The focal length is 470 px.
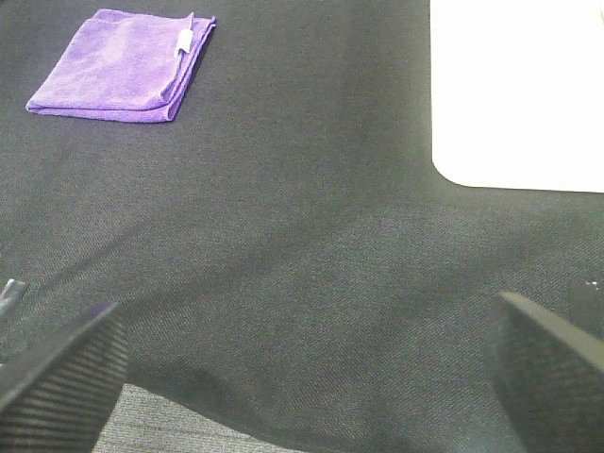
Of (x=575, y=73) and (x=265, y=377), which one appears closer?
(x=265, y=377)

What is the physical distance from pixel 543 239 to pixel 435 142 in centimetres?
12.4

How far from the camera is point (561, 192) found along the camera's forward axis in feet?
1.313

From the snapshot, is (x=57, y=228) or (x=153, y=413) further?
(x=57, y=228)

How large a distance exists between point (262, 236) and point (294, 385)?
0.124 metres

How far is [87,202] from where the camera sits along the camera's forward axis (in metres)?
0.432

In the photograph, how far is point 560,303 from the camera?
346 millimetres

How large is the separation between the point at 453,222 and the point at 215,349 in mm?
214

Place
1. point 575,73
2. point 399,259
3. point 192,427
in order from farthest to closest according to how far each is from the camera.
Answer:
point 575,73 > point 399,259 > point 192,427

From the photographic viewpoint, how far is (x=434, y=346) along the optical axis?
1.097 feet

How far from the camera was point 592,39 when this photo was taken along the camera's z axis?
497 millimetres

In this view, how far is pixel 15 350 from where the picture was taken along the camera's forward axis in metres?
0.354

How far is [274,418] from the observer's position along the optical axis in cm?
31.5

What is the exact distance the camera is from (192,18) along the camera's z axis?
572 mm

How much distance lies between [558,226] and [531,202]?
0.028 meters

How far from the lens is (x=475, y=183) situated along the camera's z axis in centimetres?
40.7

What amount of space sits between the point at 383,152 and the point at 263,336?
0.662 feet

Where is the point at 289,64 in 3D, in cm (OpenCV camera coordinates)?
(-1.4, -16.0, 52.0)

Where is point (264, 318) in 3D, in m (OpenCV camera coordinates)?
(-0.028, 0.081, 0.355)

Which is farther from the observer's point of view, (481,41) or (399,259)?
(481,41)

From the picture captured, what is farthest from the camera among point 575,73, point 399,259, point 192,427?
point 575,73

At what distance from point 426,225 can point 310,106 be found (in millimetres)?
176

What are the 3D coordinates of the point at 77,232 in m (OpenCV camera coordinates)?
(-0.195, 0.019, 0.413)
